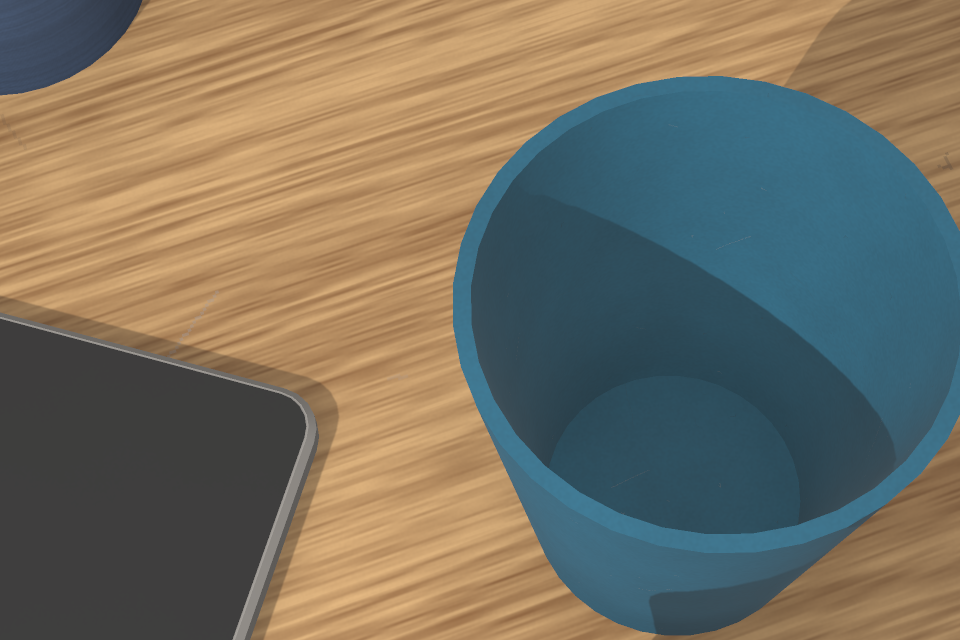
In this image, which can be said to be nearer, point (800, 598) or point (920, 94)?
point (800, 598)

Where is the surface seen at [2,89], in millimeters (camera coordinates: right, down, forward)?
(-114, -55, 422)

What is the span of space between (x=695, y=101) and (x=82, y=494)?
0.517ft

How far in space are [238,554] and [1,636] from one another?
0.166 ft

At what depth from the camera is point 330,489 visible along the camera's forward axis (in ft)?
1.25

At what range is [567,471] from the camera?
37.7 centimetres

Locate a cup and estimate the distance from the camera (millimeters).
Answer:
[707, 340], 371 millimeters

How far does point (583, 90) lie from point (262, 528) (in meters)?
0.13

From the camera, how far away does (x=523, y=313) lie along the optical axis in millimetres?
328

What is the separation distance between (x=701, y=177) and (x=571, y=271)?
0.102 ft

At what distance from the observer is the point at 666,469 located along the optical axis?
1.235 ft

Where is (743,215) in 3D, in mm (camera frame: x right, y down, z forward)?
(49, -20, 331)

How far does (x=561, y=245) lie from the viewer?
326 mm

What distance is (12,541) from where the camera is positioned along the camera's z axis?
14.56 inches

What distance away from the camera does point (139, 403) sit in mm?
382

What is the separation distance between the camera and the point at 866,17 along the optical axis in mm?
427

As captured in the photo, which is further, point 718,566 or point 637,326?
point 637,326

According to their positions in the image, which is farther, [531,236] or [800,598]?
[800,598]
